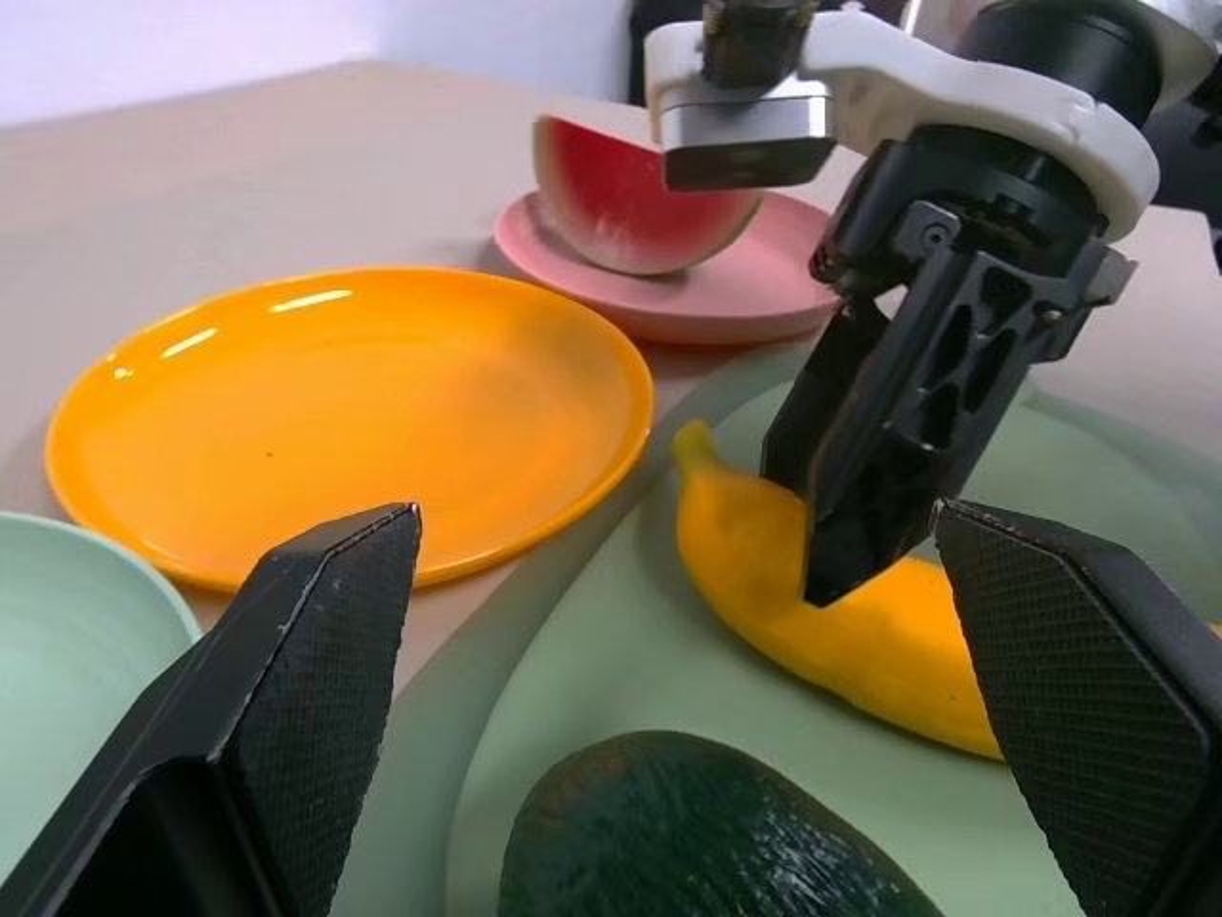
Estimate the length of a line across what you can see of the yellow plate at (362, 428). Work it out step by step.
Real span ≈ 19.4 cm
Edges: (46, 438), (651, 420)
Span in the image = √((651 − 46)² + (438 − 420)²) = 605 px
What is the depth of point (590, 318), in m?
0.318
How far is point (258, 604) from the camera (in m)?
0.069
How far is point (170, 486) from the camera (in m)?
0.240
